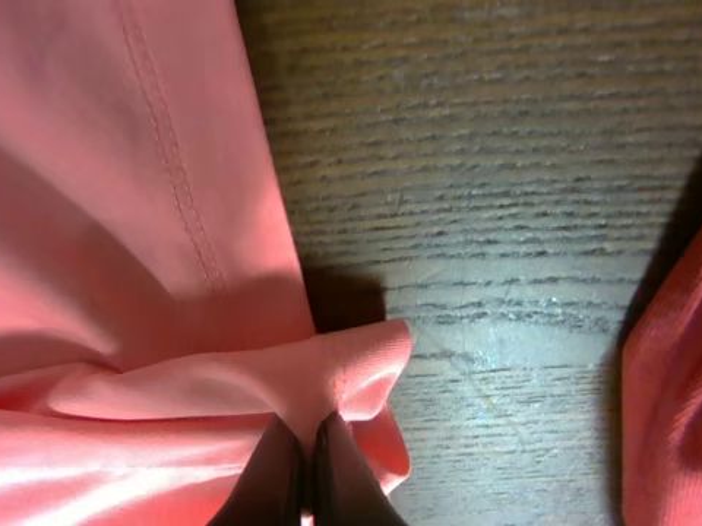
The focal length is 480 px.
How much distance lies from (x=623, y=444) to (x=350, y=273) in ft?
0.27

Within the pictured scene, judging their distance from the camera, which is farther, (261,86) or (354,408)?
(354,408)

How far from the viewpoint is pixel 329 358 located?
93mm

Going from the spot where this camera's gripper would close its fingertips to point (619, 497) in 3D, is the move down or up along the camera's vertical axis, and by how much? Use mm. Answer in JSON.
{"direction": "down", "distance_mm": 28}

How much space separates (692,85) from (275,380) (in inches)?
3.56

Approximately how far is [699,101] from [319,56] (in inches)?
2.61

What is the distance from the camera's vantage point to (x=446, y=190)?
0.09 m

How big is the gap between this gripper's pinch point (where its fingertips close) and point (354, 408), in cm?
1.2

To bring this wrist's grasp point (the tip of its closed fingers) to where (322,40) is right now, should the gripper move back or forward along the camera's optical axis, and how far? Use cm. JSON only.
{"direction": "back", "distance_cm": 1.8}

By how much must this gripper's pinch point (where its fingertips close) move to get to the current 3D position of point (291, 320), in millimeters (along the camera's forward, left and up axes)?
(3, 3, 23)

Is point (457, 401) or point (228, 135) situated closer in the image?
point (228, 135)

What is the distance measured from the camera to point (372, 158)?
0.284 feet

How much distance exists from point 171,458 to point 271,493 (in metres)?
0.06

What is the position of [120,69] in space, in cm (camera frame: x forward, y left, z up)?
(7.5, 3.8, 3.2)

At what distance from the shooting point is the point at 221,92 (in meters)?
0.08

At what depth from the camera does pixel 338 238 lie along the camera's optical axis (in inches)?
3.64

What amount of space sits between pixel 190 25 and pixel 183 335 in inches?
2.36

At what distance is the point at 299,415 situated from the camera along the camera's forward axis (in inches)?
3.45

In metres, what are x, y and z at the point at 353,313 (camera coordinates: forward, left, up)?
(0.101, 0.000, -0.011)

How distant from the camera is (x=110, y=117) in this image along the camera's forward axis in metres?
0.08

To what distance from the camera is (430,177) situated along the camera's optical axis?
3.49 inches

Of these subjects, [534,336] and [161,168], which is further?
[534,336]

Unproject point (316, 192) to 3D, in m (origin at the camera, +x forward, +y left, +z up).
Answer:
(0.088, 0.007, 0.013)

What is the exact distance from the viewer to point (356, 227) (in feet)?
0.30

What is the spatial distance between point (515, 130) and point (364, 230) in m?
0.03
